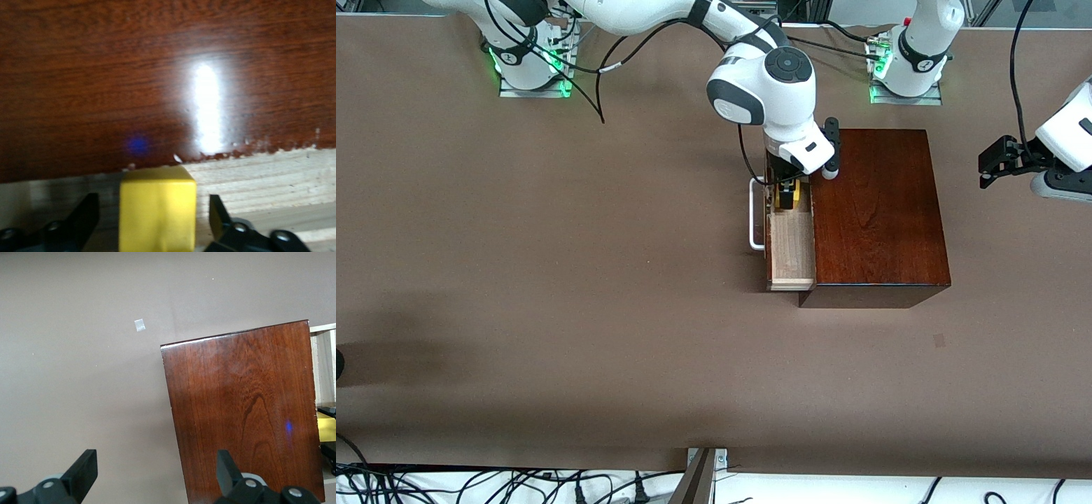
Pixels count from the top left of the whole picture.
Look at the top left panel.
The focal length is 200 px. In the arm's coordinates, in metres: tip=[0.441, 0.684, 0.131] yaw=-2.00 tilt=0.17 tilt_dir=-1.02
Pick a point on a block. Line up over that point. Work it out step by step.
Block: pixel (158, 211)
Where the gripper would land: (155, 200)
Error right in the image ≈ 0.000 m
Error up in the image ≈ 0.004 m
Image right, in the arm's axes = (cos(yaw), sin(yaw)) = (cos(-2.00), sin(-2.00)) = (-0.416, -0.909)
Image up, in the arm's axes = (-sin(yaw), cos(yaw)) = (0.909, -0.416)
Move = error right · image right + error up · image up = 0.000 · (-0.416, -0.909) + 0.004 · (0.909, -0.416) = (0.004, -0.002) m
New position = tip + move = (0.441, 0.684) + (0.004, -0.002) = (0.445, 0.682) m
Distance to move = √(0.004² + (-0.002)²) = 0.004 m
Lined up before the move (within 0.02 m)? 0.004 < 0.02, so yes
